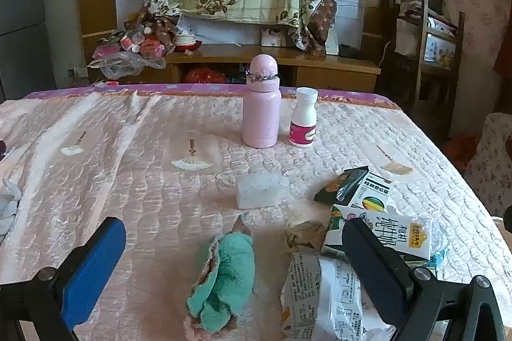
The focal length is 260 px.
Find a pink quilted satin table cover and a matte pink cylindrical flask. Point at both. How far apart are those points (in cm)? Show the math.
Pink quilted satin table cover: at (123, 175), depth ~ 39.7 cm
Matte pink cylindrical flask: at (261, 104), depth ~ 42.7 cm
Gap in the image plane ~ 26.1 cm
Depth gap = 42.7 - 39.7 = 3.0 cm
Straight-line distance = sqrt(gap in the image plane**2 + depth gap**2) = sqrt(26.1**2 + 3.0**2) = 26.3 cm
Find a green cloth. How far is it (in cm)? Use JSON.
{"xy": [222, 297], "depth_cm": 19.6}
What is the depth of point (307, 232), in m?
0.25
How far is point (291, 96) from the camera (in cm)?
70.1
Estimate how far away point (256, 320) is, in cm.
20.4
